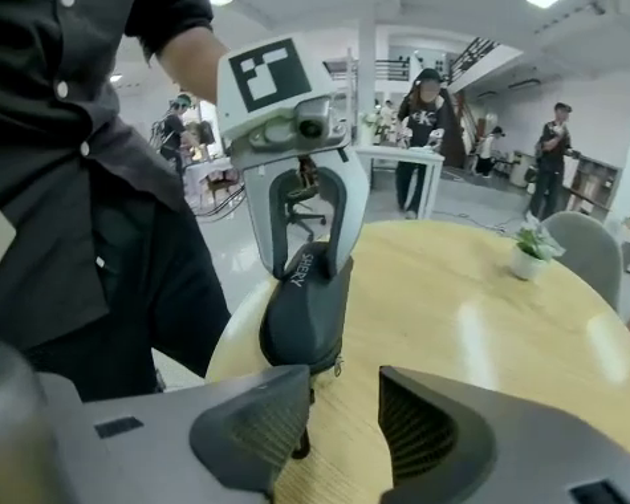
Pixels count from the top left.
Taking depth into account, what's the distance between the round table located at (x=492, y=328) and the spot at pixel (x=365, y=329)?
About 15.0 centimetres, straight-line.
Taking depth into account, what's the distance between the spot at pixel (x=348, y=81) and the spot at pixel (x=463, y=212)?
About 268.2 centimetres, straight-line.
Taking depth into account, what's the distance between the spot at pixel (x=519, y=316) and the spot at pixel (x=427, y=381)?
About 22.6 centimetres, straight-line.
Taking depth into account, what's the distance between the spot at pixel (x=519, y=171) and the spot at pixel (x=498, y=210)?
About 171.1 centimetres, straight-line.
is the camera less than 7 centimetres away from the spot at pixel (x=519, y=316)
Nope.
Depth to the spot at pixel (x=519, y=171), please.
It's about 290.9 centimetres away.
